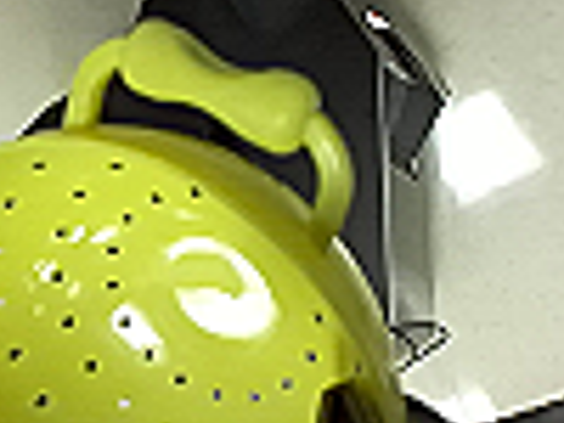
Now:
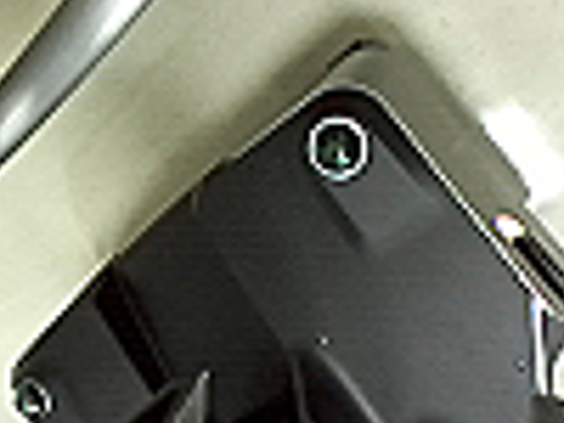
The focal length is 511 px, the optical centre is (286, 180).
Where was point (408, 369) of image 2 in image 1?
hidden
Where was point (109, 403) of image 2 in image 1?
hidden
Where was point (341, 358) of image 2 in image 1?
hidden
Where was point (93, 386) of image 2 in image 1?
hidden
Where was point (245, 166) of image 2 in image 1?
out of view
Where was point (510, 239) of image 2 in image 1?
[374, 24]
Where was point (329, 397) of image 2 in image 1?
hidden
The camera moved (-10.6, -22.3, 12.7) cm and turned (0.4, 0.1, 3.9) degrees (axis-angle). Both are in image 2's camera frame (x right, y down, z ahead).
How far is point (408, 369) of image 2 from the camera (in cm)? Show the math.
Same point in image 1: hidden, so can't triangulate
Estimated depth ≈ 45.4 cm
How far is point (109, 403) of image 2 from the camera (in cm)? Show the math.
Same point in image 1: hidden, so can't triangulate
Estimated depth ≈ 62.6 cm
